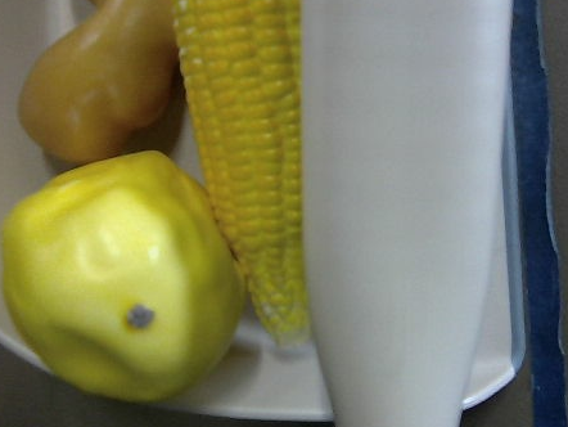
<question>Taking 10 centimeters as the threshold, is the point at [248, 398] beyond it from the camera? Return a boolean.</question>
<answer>True</answer>
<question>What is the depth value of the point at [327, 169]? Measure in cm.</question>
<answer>10.5 centimeters</answer>
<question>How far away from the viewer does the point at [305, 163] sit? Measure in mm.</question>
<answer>111 millimeters</answer>
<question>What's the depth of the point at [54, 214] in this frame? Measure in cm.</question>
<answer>14.1 centimeters</answer>
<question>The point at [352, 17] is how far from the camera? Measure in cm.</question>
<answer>9.8 centimeters</answer>
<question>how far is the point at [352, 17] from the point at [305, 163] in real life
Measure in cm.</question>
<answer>2.7 centimeters</answer>
